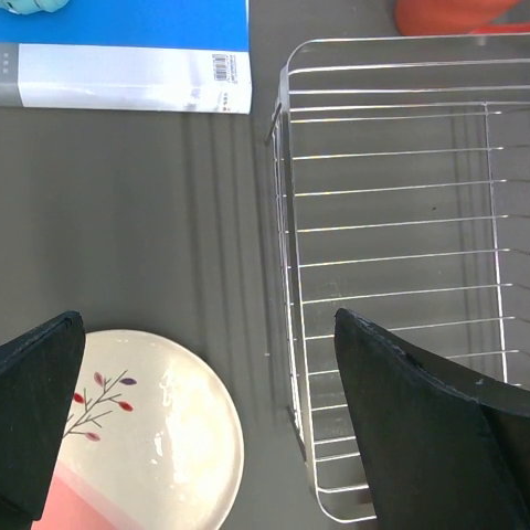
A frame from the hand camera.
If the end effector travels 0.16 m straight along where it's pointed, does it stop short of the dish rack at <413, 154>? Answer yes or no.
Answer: Yes.
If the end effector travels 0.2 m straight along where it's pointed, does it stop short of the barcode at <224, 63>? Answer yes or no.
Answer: Yes.
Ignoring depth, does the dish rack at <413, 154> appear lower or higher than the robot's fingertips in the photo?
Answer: Higher.
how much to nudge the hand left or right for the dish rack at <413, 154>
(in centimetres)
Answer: 18.9 to the right
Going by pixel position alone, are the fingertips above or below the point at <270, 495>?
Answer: Above.
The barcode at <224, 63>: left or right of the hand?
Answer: right
